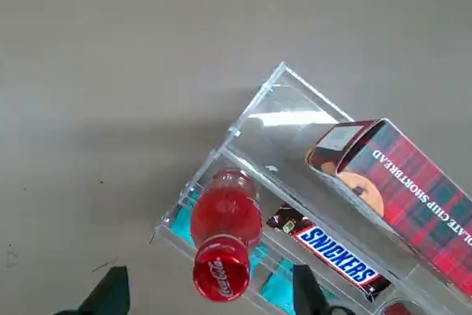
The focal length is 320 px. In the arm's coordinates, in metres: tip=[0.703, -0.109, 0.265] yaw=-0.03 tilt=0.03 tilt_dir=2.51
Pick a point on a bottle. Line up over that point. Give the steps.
Bottle: pixel (226, 221)
Going straight down, the gripper lands at: (213, 270)
Gap right in the image ≈ 0.006 m
Gap up in the image ≈ 0.013 m
Image right, in the arm's axes = (cos(yaw), sin(yaw)) = (cos(-0.03), sin(-0.03)) = (1.000, -0.030)
Image up, in the arm's axes = (-sin(yaw), cos(yaw)) = (0.030, 1.000)
Move = gap right × image right + gap up × image up = 0.006 × (1.000, -0.030) + 0.013 × (0.030, 1.000) = (0.006, 0.013) m
Target = tip + move = (0.703, -0.109) + (0.006, 0.013) = (0.709, -0.096) m
Distance to move = √(0.006² + 0.013²) = 0.014 m
Lined up before moving (within 0.02 m)? 0.014 < 0.02, so yes
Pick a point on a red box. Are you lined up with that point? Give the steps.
Red box: pixel (368, 155)
Going straight down, the gripper lands at: (213, 270)
Gap right in the image ≈ 0.082 m
Gap up in the image ≈ 0.053 m
Image right, in the arm's axes = (cos(yaw), sin(yaw)) = (cos(-0.03), sin(-0.03)) = (1.000, -0.030)
Image up, in the arm's axes = (-sin(yaw), cos(yaw)) = (0.030, 1.000)
Move = gap right × image right + gap up × image up = 0.082 × (1.000, -0.030) + 0.053 × (0.030, 1.000) = (0.084, 0.051) m
Target = tip + move = (0.703, -0.109) + (0.084, 0.051) = (0.787, -0.058) m
Distance to move = √(0.084² + 0.051²) = 0.098 m
Lined up (within 0.02 m)? 0.098 ≥ 0.02, so no
